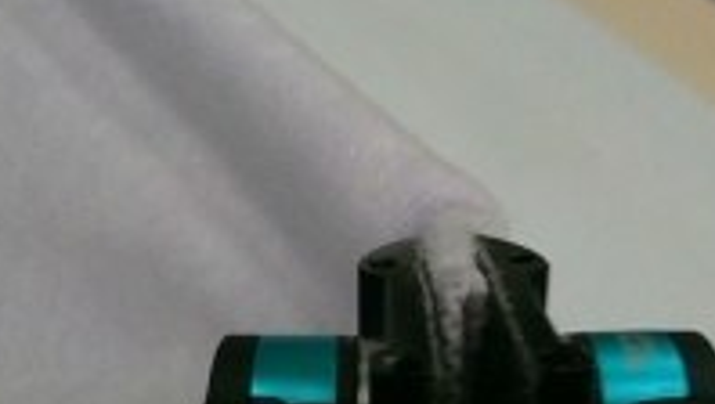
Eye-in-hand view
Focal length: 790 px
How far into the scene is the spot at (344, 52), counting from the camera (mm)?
Roughly 310 millimeters from the viewpoint.

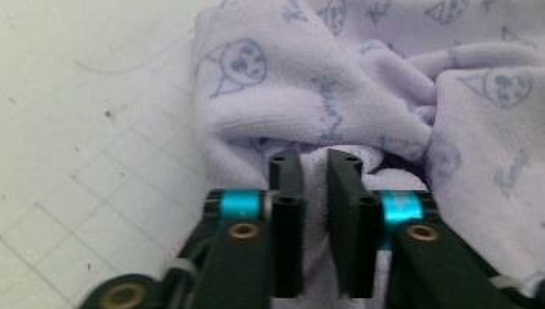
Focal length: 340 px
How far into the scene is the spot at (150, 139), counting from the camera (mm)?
Roughly 187 millimeters from the viewpoint.

